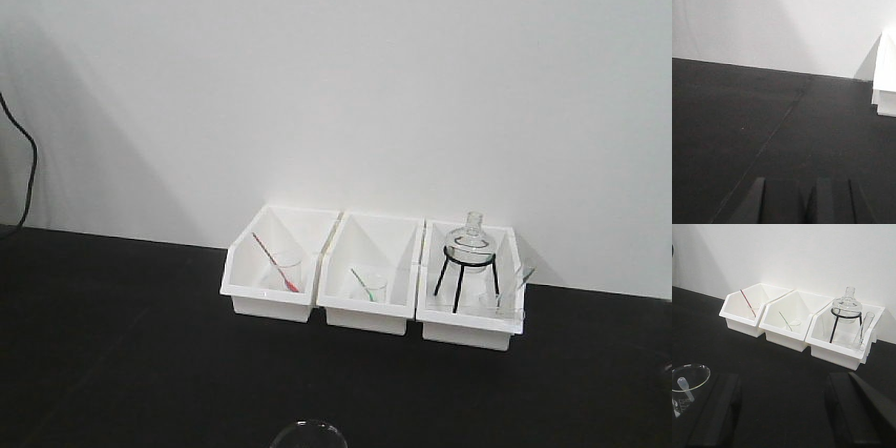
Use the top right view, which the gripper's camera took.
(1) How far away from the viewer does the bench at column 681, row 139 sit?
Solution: 573 mm
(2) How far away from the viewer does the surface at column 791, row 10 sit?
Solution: 873 mm
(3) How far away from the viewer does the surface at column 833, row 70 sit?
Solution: 897 mm
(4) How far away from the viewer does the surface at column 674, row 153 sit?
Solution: 533 mm
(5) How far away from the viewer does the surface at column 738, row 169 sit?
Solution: 501 mm
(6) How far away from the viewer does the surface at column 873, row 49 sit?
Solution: 857 mm
